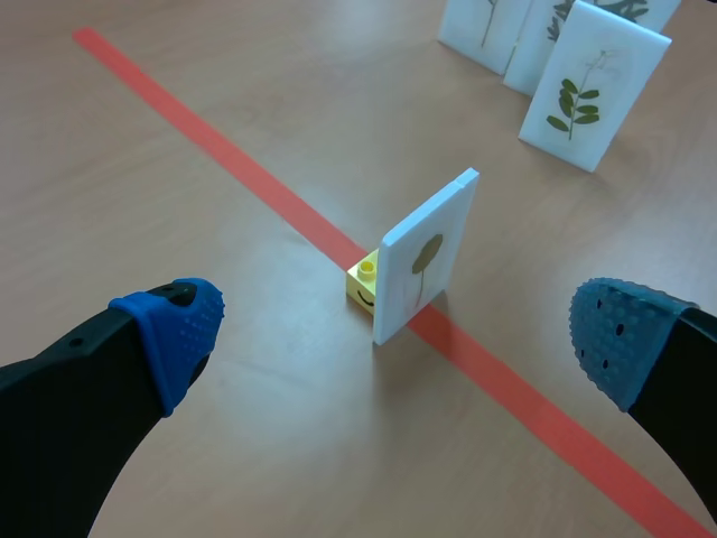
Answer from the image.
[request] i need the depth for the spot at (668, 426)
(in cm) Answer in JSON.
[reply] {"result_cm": 8.3}
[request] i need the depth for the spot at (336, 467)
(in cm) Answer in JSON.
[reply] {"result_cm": 19.8}
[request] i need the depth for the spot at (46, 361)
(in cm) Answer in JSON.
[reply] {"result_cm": 6.7}
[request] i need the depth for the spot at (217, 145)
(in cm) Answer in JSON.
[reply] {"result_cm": 31.1}
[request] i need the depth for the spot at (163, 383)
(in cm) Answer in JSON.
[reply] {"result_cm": 9.2}
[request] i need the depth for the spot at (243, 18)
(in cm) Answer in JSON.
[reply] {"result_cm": 41.2}
